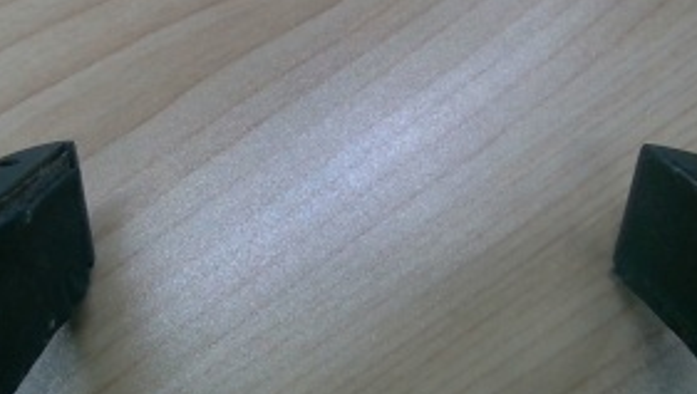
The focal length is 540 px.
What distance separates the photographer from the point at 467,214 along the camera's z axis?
10.3cm

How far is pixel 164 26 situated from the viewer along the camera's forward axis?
11.2 cm

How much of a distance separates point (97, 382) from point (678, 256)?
9.1 cm

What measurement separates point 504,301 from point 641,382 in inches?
1.01

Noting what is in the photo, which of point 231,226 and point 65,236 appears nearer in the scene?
point 65,236

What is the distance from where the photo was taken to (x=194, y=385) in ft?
0.293

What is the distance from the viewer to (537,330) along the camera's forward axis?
9.6cm

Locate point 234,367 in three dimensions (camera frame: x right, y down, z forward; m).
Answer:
(-0.019, 0.029, 0.091)

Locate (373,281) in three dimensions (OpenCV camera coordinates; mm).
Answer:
(4, 15, 97)

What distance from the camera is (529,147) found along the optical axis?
109 millimetres

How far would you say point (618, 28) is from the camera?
0.395 feet

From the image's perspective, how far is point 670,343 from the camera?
0.320ft

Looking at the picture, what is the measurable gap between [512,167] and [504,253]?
1.8cm

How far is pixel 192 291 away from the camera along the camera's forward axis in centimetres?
9.4

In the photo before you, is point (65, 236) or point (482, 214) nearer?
point (65, 236)

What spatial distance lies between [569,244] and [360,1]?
6.7 centimetres

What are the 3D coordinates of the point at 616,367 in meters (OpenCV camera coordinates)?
(0.045, 0.029, 0.095)

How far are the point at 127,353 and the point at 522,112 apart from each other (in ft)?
0.287

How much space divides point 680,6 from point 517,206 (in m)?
0.066

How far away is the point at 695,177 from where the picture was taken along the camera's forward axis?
0.075 meters
